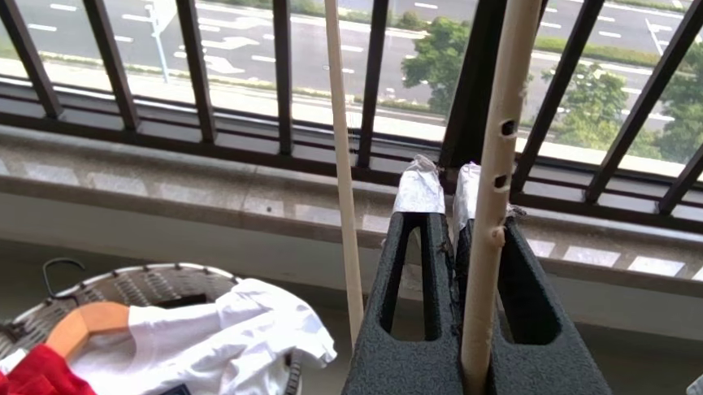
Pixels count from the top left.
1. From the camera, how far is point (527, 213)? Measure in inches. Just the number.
35.8
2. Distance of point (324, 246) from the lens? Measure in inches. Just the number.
35.5
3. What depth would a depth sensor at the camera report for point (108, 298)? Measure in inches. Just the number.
28.6
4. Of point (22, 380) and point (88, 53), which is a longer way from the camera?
point (88, 53)
